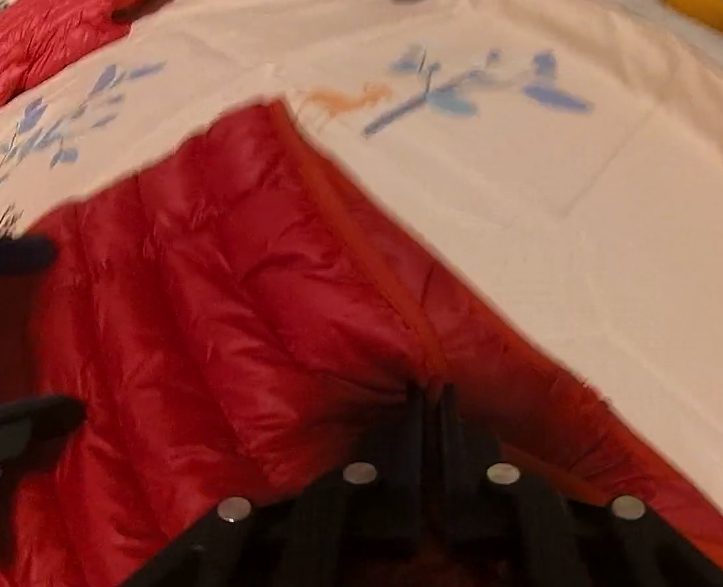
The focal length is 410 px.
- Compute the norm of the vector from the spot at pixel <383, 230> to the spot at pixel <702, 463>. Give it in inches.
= 7.8
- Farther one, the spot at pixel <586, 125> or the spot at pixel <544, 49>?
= spot at pixel <544, 49>
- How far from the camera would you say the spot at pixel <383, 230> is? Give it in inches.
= 6.0
